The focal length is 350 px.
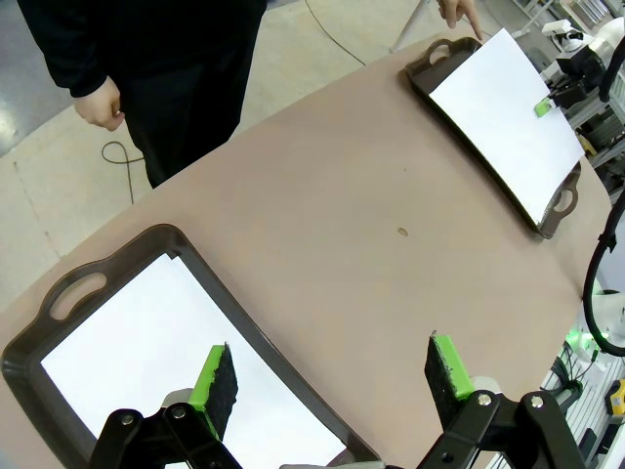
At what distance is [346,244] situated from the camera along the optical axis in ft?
1.459

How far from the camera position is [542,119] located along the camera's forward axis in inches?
20.83

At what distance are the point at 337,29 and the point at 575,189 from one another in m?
1.710

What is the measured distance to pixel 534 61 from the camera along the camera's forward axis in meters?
1.647

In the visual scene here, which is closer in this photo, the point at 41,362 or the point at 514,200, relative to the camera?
the point at 41,362

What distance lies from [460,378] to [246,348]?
1.000 ft

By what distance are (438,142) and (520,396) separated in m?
0.430

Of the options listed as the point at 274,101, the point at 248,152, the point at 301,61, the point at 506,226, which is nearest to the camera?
the point at 248,152

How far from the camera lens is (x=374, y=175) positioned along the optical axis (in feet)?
1.594

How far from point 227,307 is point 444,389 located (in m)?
0.297

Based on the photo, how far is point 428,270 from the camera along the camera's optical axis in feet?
1.520

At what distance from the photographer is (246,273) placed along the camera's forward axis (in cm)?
40.4

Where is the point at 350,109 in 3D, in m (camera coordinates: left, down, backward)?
(-0.059, -0.195, -0.512)

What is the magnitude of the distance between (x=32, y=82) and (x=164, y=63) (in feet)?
5.060

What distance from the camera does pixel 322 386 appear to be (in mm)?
386

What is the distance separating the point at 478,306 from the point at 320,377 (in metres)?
0.253

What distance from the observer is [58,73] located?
382 mm

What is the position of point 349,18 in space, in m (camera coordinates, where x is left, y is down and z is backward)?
(-0.233, -1.352, -1.875)

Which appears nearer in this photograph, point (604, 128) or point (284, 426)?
point (284, 426)

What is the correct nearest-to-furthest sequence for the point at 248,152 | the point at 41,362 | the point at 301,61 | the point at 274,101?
the point at 41,362 → the point at 248,152 → the point at 274,101 → the point at 301,61

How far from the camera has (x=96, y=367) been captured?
0.322m

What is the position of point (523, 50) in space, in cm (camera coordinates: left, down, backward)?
(-189.9, -167.4, -242.9)

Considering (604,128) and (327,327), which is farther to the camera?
(604,128)
